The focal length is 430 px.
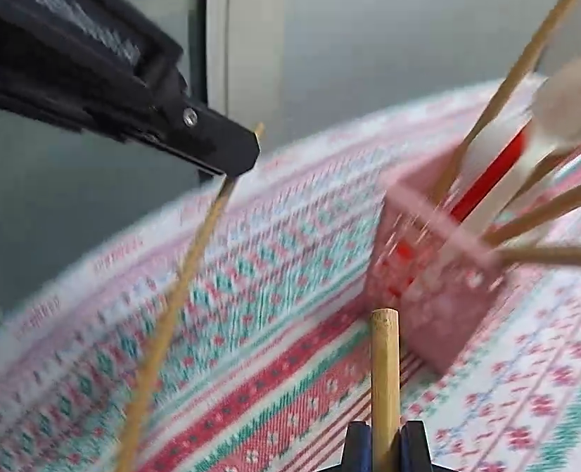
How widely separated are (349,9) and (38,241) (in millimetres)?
494

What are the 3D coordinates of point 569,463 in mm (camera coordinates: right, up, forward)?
(158, -128, 186)

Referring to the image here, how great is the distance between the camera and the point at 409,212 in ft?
0.652

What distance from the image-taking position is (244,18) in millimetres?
359

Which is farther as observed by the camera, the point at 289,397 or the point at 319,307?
the point at 319,307

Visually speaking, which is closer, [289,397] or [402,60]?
[289,397]

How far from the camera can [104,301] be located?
10.49 inches

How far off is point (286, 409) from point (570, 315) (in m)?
0.211

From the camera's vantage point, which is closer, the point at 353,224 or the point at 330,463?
the point at 330,463

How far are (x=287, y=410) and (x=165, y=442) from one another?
0.069m

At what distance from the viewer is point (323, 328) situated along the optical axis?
25.4 cm

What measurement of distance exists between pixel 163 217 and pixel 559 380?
11.77 inches

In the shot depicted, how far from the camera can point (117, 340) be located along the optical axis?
9.72 inches

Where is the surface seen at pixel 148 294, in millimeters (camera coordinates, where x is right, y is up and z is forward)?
(-92, -34, 269)

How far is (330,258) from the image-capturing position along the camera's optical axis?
0.293 metres

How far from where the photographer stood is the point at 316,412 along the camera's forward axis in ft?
0.713

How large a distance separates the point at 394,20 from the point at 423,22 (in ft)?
0.238

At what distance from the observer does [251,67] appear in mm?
402

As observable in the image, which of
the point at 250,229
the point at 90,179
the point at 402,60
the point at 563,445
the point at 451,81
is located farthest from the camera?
the point at 451,81

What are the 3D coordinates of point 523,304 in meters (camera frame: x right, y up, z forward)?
(0.161, -0.044, 0.268)

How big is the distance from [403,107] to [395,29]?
274 mm

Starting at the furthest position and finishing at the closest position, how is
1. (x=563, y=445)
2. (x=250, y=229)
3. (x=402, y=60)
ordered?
(x=402, y=60), (x=250, y=229), (x=563, y=445)

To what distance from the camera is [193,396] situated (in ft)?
0.729
